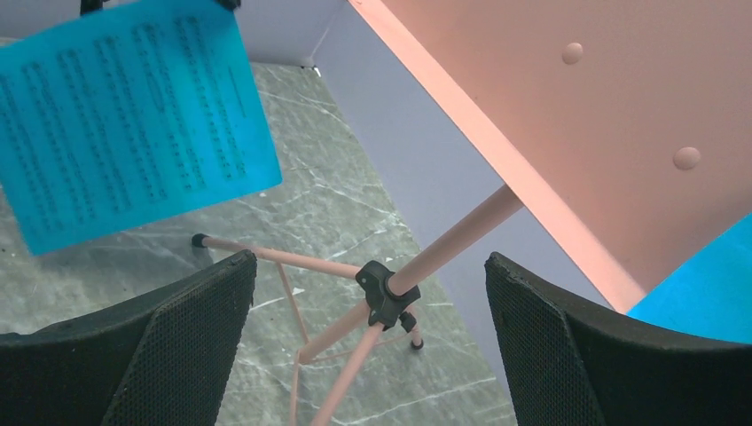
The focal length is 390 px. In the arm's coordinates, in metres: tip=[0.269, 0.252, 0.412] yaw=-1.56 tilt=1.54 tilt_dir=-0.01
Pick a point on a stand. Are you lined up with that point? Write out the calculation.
Stand: at (393, 293)
Spot straight below the gripper: (191, 423)
Error right in the picture ≈ 0.106 m
Error up in the picture ≈ 0.076 m
Picture right, in the arm's axes = (cos(yaw), sin(yaw)) = (cos(-1.56), sin(-1.56)) = (0.011, -1.000)
Picture up, in the arm's axes = (-sin(yaw), cos(yaw)) = (1.000, 0.011)
Move = error right · picture right + error up · picture up = 0.106 · (0.011, -1.000) + 0.076 · (1.000, 0.011) = (0.077, -0.105) m
New position = tip + move = (0.269, 0.252) + (0.077, -0.105) = (0.346, 0.147) m
Length of the move = √(0.077² + (-0.105)²) = 0.130 m
Lined up (within 0.02 m)? 0.130 ≥ 0.02, so no
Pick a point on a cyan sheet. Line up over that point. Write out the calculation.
Cyan sheet: at (137, 142)
Spot straight below the gripper: (191, 423)
Error right in the picture ≈ -0.142 m
Error up in the picture ≈ 0.213 m
Picture right, in the arm's axes = (cos(yaw), sin(yaw)) = (cos(-1.56), sin(-1.56)) = (0.011, -1.000)
Picture up, in the arm's axes = (-sin(yaw), cos(yaw)) = (1.000, 0.011)
Move = error right · picture right + error up · picture up = -0.142 · (0.011, -1.000) + 0.213 · (1.000, 0.011) = (0.211, 0.144) m
New position = tip + move = (0.269, 0.252) + (0.211, 0.144) = (0.480, 0.396) m
Length of the move = √(0.211² + 0.144²) = 0.255 m
Already lined up (within 0.02 m)? 0.255 ≥ 0.02, so no
